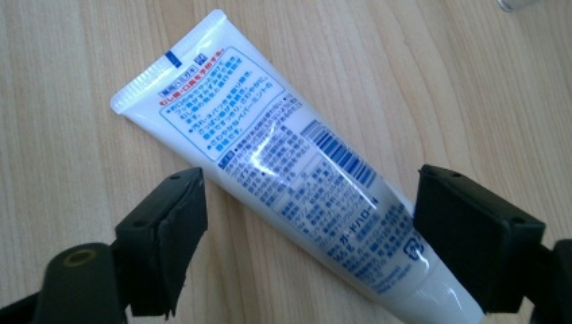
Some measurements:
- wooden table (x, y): (81, 162)
